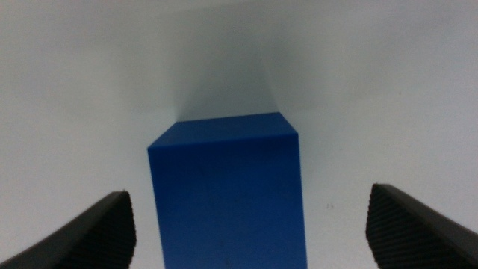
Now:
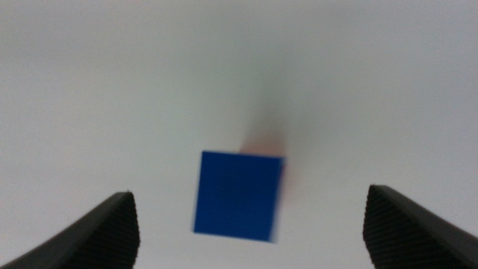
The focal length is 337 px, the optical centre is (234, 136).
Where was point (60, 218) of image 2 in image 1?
out of view
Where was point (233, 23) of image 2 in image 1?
out of view
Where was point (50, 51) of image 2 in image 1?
out of view
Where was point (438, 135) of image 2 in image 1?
[48, 87]
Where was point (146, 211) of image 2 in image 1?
out of view
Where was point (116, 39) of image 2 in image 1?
out of view
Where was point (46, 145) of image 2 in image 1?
out of view
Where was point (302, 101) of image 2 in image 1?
out of view
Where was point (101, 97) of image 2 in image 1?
out of view
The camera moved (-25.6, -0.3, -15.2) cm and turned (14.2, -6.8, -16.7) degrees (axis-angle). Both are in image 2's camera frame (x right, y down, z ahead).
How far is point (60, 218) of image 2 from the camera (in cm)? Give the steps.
In image 1: out of view, so can't triangulate
Estimated depth: about 35.0 cm
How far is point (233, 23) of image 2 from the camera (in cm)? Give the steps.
In image 1: out of view, so can't triangulate
Estimated depth: about 35.1 cm
